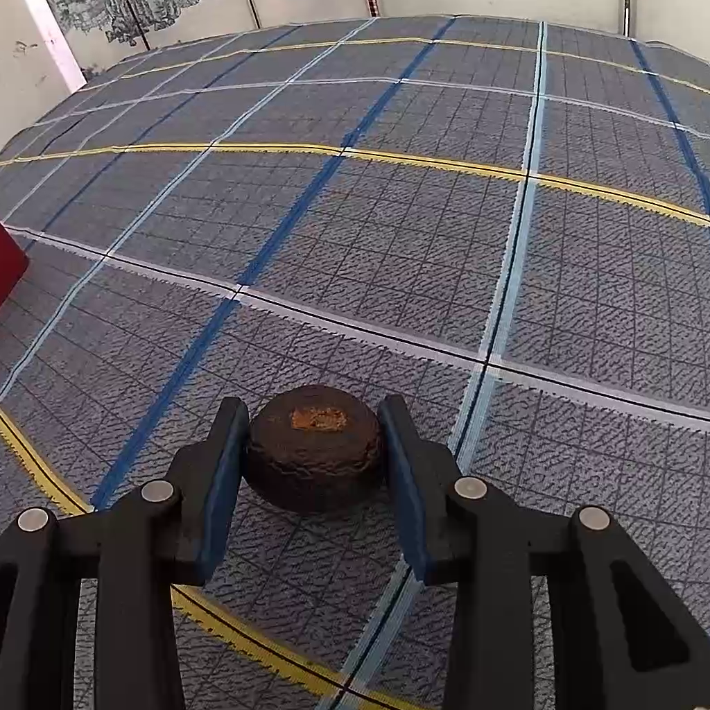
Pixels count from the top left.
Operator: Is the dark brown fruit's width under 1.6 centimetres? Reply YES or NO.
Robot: NO
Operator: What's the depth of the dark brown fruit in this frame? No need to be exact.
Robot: 10 centimetres
